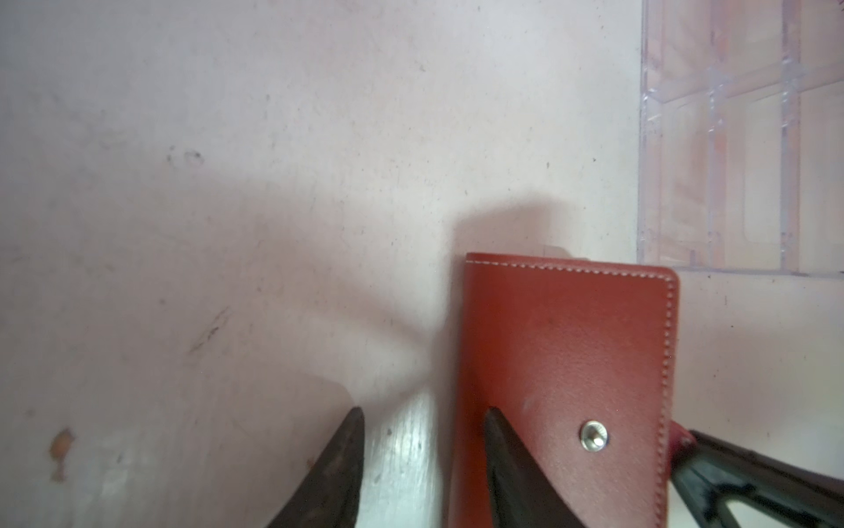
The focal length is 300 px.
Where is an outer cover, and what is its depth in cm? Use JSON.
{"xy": [571, 357], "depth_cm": 9.4}
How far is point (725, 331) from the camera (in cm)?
22.7
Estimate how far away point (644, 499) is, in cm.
9.2
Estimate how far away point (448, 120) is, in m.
0.111
